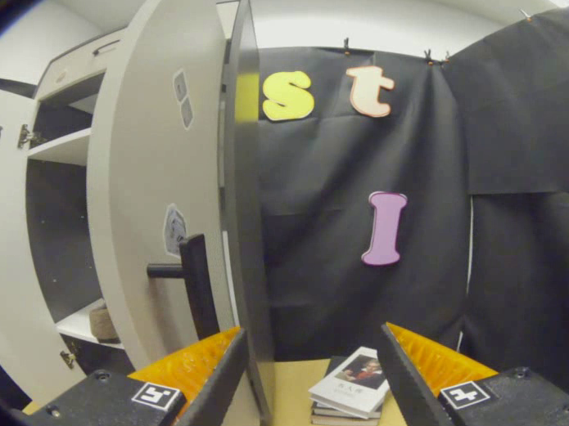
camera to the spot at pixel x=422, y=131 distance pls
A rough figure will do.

~86 cm.

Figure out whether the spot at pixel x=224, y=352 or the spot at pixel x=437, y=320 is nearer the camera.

The spot at pixel x=224, y=352.

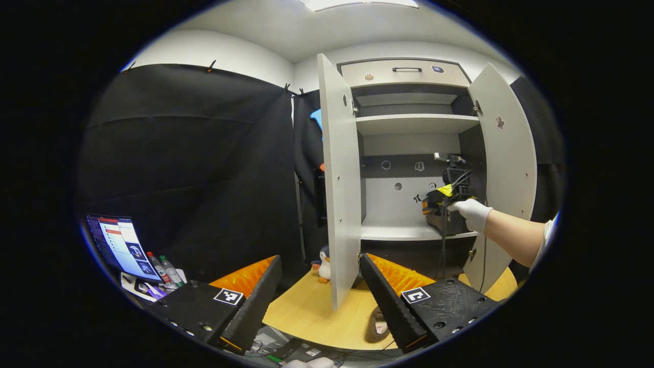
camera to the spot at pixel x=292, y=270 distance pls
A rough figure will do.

~119 cm.

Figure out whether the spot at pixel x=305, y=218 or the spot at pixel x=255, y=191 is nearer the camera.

The spot at pixel x=255, y=191.

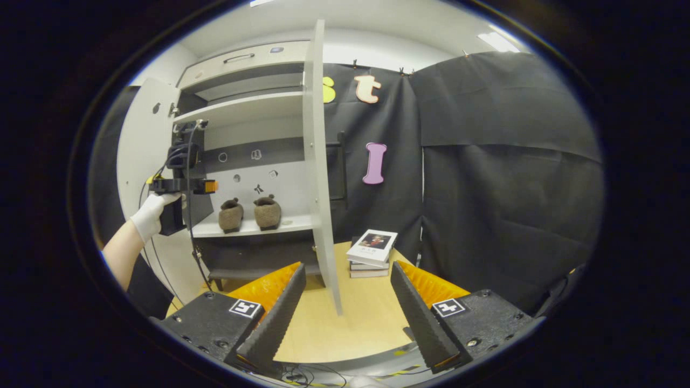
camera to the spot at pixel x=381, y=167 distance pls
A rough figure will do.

~109 cm.

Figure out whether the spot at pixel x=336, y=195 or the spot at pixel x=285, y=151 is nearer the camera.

The spot at pixel x=285, y=151.

